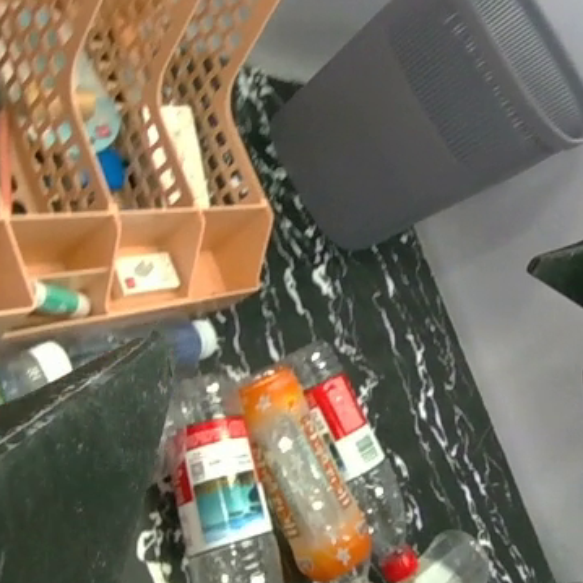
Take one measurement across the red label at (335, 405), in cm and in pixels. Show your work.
True span ~ 5.1 cm
Edges: (324, 382), (349, 433)
Apparent span = sqrt((349 - 324)**2 + (433 - 382)**2) = 57 px
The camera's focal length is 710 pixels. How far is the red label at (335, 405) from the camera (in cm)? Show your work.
Depth = focal length * true span / apparent span = 710 * 5.1 / 57 = 63.5 cm
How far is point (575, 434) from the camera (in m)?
0.91
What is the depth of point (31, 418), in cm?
9.3
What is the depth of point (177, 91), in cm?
67.8
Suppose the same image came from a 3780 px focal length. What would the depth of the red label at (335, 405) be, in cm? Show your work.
Depth = focal length * true span / apparent span = 3780 * 5.1 / 57 = 338.2 cm
